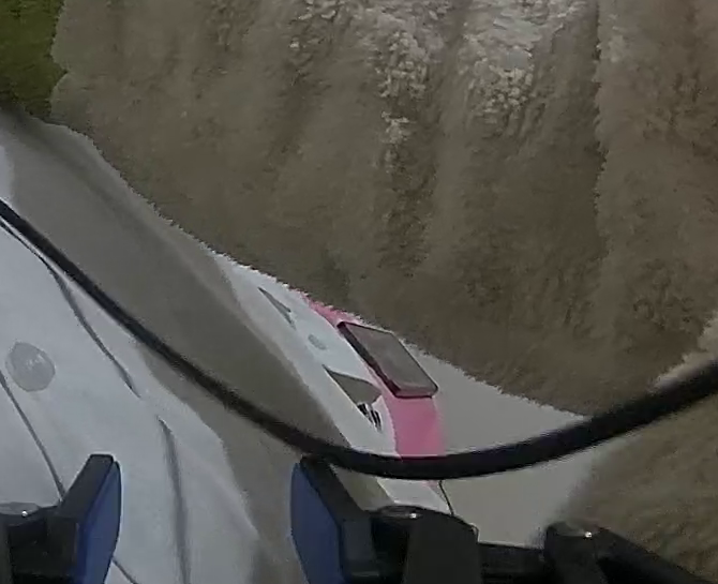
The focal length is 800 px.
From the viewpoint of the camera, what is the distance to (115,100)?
243mm

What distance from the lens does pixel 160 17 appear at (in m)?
0.23

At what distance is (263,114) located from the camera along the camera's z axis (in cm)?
22.9

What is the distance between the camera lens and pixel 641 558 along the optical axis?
9.1cm

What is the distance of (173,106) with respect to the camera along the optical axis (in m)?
0.24

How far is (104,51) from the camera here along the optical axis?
0.23m

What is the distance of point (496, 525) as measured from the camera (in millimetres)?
1421

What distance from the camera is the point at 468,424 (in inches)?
58.70

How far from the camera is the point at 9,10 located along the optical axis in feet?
0.76
